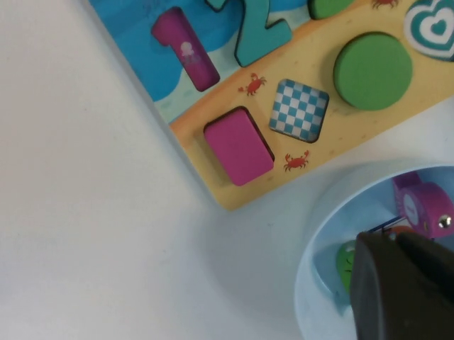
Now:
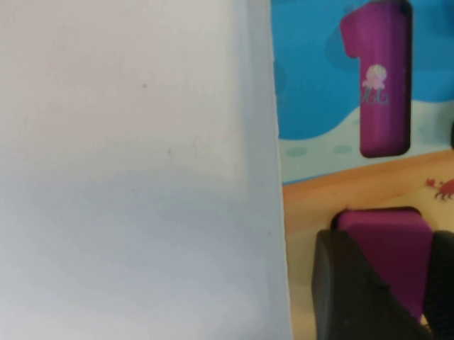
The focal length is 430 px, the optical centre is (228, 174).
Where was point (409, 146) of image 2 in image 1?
[219, 76]
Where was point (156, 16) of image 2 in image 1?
[66, 69]
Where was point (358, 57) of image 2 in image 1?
[169, 44]
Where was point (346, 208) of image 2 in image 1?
[207, 122]
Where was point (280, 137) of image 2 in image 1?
[154, 101]
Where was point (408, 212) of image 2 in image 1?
[238, 110]
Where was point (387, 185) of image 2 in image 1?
[220, 100]
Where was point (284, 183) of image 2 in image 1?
[169, 123]
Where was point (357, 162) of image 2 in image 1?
[199, 95]
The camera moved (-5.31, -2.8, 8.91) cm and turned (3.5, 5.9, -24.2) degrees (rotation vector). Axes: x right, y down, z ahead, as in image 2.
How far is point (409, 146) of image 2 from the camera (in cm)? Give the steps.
Same point in image 1: (219, 76)
Lens distortion: small
With the camera's turn undone = (219, 76) rotated by (-3.5, -5.9, 24.2) degrees = (211, 98)
Shift in x = 211 - 409 = -198 px
Pixels from centre = 211 - 228 = -17 px
Depth = (focal length * move right - pixels from centre * move ahead) / shift = (430 * (-5.31) - (-17) * 8.91) / (-198) = (-2283.3 - (-151.47)) / (-198) = -2131.83 / (-198) = 10.8 cm
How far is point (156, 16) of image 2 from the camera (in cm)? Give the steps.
Same point in image 1: (66, 69)
Lens distortion: small
With the camera's turn undone = (66, 69) rotated by (-3.5, -5.9, 24.2) degrees = (72, 25)
Shift in x = 72 - 156 = -84 px
Pixels from centre = 72 - 228 = -156 px
Depth = (focal length * move right - pixels from centre * move ahead) / shift = (430 * (-5.31) - (-156) * 8.91) / (-84) = (-2283.3 - (-1389.96)) / (-84) = -893.34 / (-84) = 10.6 cm
